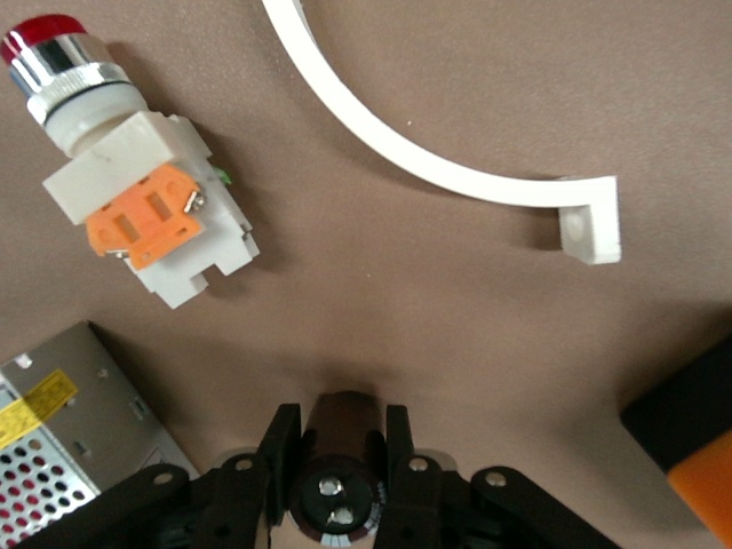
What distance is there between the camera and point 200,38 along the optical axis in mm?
132

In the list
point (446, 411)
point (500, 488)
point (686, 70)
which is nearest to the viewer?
point (500, 488)

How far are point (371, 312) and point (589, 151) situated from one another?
0.286 feet

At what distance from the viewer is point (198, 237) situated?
0.416 feet

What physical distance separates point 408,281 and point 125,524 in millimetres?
101

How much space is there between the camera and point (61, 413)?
135 millimetres

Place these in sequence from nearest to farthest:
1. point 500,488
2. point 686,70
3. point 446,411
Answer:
point 500,488
point 686,70
point 446,411

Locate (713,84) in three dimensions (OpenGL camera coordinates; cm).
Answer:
(10.1, 5.8, -13.0)

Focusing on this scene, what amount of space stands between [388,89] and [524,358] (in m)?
0.102

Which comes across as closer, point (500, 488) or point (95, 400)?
point (500, 488)

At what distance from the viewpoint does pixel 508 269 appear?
149 millimetres

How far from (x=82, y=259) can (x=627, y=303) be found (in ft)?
0.620

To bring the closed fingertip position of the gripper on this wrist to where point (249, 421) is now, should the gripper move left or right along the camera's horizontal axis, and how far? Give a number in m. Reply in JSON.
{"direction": "left", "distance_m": 0.036}

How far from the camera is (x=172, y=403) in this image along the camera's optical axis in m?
0.168

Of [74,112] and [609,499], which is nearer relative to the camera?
[74,112]

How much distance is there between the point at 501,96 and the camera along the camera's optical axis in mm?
133

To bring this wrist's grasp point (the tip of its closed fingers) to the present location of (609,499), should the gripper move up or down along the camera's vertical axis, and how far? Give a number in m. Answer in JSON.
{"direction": "down", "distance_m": 0.025}

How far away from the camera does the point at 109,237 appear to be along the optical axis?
0.121 m

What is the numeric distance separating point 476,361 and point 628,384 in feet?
0.184

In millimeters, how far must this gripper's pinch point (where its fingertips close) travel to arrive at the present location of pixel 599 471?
101

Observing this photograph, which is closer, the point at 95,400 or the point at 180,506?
the point at 180,506

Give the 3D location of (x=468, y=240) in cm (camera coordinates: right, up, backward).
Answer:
(3.3, 1.3, -14.7)

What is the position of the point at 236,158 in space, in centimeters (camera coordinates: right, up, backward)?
(-4.3, 3.9, -14.2)

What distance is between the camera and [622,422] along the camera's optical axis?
0.161m

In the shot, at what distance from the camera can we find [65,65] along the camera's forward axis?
0.114 metres

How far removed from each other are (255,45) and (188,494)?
126 mm

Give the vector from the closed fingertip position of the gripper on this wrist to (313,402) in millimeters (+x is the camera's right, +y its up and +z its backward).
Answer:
(-11, 16, -2)
